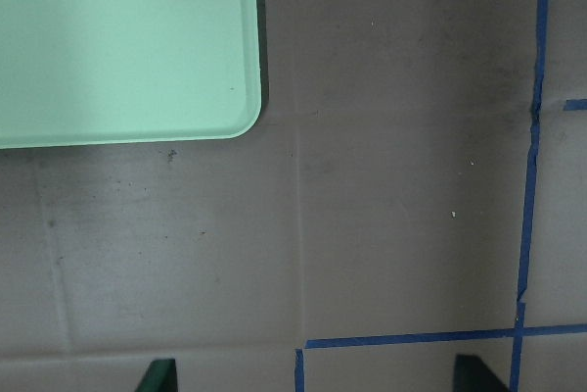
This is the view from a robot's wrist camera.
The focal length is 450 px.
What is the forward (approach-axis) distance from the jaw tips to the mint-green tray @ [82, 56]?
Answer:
~26.5 cm.
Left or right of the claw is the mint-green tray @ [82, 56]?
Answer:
Left.
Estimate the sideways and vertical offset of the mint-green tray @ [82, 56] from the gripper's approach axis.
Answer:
Left 19.1 cm; up 16.5 cm.
